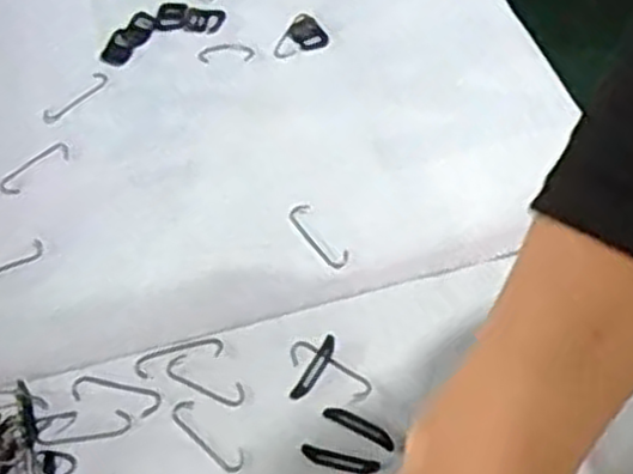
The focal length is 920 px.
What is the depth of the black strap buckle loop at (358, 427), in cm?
40.3
